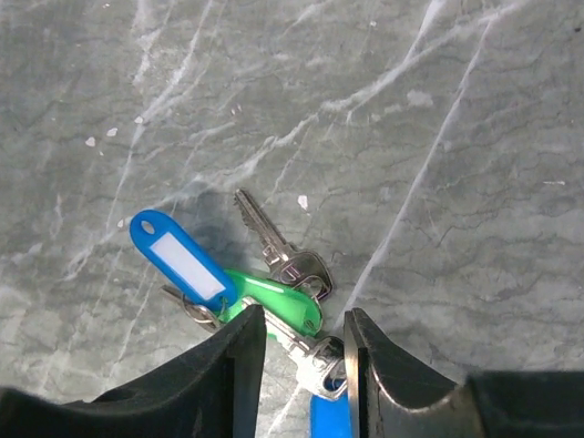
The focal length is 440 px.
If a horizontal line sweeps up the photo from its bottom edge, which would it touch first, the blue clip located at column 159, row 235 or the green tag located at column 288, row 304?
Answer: the green tag
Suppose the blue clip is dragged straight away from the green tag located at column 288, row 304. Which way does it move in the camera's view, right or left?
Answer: left
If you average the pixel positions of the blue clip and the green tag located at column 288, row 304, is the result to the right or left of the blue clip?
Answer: right
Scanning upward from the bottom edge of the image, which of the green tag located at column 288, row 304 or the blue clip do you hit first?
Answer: the green tag
